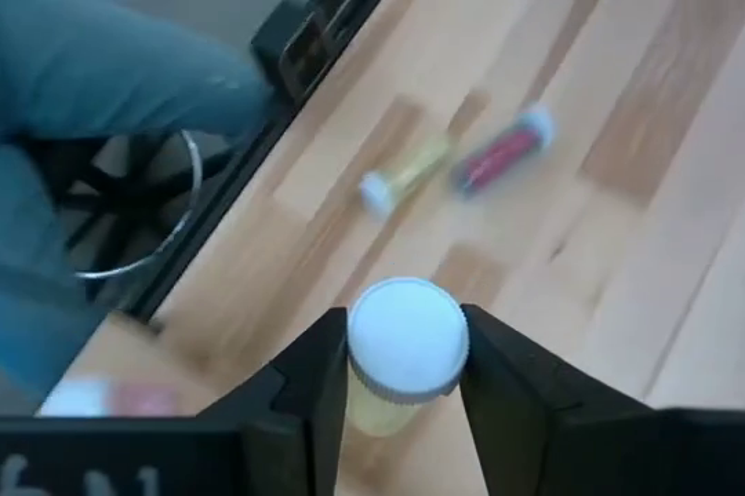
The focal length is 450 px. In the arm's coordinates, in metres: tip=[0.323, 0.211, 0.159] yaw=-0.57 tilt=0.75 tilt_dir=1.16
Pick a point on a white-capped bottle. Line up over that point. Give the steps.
White-capped bottle: pixel (402, 349)
Spot straight below the gripper: (399, 327)
Offset right in the picture ≈ 0.001 m
Offset up in the picture ≈ -0.008 m
Picture right, in the arm's axes = (cos(yaw), sin(yaw)) = (cos(-0.57), sin(-0.57)) = (0.842, -0.540)
Picture up, in the arm's axes = (-sin(yaw), cos(yaw)) = (0.540, 0.842)
Move = offset right · picture right + offset up · picture up = 0.001 · (0.842, -0.540) + (-0.008) · (0.540, 0.842) = (-0.003, -0.007) m
Goal = tip + move = (0.323, 0.211) + (-0.003, -0.007) = (0.320, 0.204) m
Distance to move = √((-0.003)² + (-0.007)²) = 0.008 m
Already lined up (within 0.02 m)? 0.008 < 0.02, so yes
